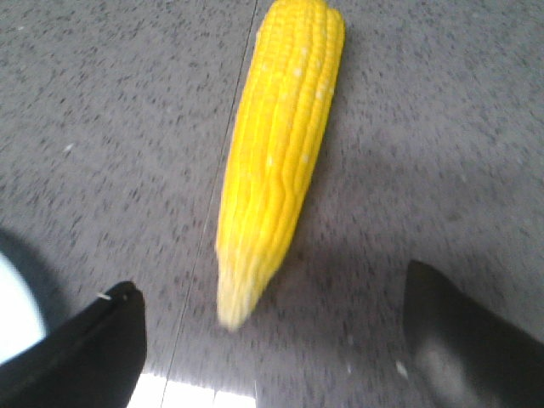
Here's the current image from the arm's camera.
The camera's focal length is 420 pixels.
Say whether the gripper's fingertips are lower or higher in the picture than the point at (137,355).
higher
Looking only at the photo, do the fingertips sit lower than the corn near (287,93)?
yes
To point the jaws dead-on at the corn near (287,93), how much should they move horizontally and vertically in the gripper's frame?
0.6 cm right, 4.3 cm up
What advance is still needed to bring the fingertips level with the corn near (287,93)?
12.9 cm
